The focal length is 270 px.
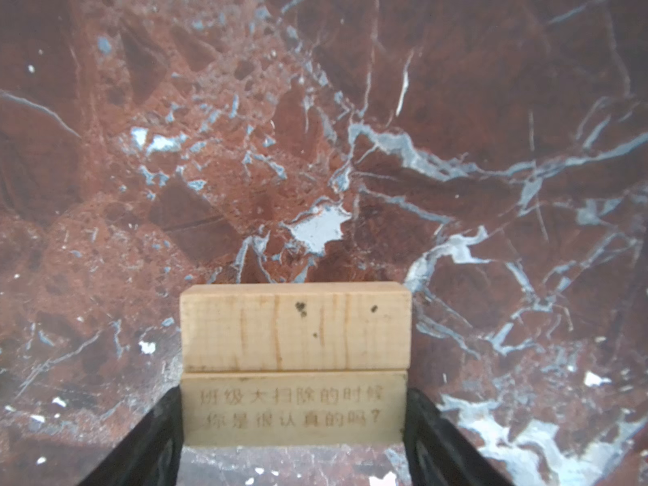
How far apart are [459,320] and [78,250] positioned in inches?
5.72

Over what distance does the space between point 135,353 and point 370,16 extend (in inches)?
5.61

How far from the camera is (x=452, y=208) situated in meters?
0.106

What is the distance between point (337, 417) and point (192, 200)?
0.284ft

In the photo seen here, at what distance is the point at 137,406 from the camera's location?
0.099 m

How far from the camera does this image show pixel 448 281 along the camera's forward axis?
10.9 cm

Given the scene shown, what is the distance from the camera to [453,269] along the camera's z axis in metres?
0.109

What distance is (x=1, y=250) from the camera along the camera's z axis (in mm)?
88

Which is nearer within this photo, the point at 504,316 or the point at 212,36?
the point at 212,36

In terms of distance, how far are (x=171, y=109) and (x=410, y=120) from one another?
0.084 m

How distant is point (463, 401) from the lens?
11.4 centimetres

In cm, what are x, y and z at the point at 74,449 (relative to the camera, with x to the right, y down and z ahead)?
(-10.1, 7.8, 9.8)

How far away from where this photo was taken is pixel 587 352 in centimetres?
11.8

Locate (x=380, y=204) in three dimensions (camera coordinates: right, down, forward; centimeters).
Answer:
(2.0, -1.3, 10.3)

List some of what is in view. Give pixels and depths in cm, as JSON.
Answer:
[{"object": "engraved tan plank", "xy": [292, 425], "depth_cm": 9.1}, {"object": "table", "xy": [290, 168], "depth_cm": 9.8}]

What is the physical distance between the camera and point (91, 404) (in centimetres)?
9.7

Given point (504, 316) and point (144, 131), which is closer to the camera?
point (144, 131)
